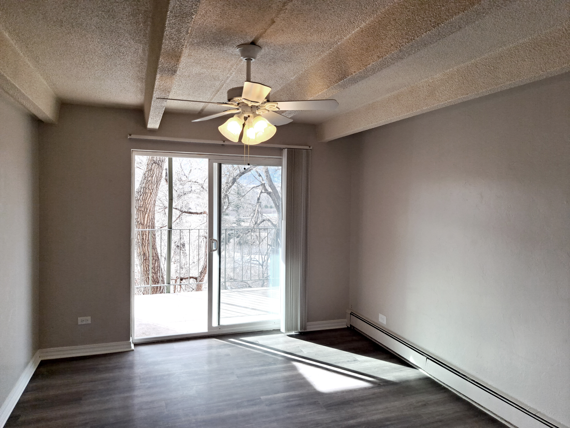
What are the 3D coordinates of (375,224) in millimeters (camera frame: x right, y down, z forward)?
(998, 119, 4254)

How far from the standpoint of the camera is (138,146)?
3.91m

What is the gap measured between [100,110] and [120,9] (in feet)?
7.33

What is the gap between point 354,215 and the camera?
4656 millimetres

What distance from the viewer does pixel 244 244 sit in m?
4.46

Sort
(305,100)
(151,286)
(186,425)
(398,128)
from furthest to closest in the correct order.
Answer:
(151,286)
(398,128)
(186,425)
(305,100)

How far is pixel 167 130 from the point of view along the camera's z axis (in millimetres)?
3980

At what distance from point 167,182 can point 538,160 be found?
5.21 meters

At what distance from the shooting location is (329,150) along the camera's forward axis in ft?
15.0

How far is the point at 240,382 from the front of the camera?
3252mm

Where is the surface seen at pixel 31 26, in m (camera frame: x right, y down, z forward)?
(-1.29, -0.95, 1.96)

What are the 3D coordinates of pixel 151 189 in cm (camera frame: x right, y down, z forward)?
(-219, -40, 632)

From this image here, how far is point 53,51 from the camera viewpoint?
2312 millimetres

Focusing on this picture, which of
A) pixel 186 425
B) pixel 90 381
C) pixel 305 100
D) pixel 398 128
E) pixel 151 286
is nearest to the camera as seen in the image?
pixel 305 100

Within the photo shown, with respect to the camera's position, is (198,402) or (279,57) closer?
(279,57)

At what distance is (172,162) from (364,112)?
3559mm

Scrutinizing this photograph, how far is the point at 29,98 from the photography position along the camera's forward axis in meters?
2.66

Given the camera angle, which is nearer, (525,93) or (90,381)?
(525,93)

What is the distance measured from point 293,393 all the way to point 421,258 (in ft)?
5.40

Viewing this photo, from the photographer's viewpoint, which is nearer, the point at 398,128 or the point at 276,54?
the point at 276,54

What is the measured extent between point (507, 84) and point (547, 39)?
0.29 m

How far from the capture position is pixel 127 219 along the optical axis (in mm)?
3891

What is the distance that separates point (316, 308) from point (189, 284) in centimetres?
253
